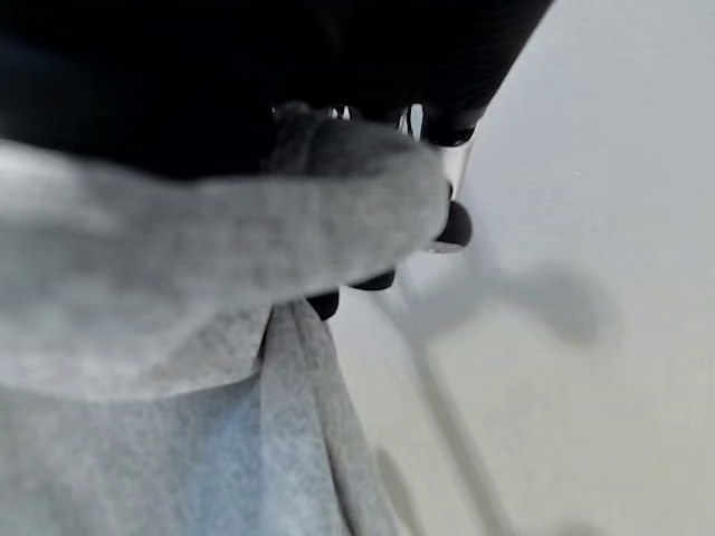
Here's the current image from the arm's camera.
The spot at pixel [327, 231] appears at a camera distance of 7.0 centimetres.
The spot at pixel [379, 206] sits 7.4 centimetres from the camera.
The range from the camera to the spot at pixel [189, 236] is 6.2 centimetres.
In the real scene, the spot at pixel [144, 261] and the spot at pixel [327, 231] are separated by 3.3 centimetres, point to point.
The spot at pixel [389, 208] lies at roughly 7.5 centimetres from the camera.
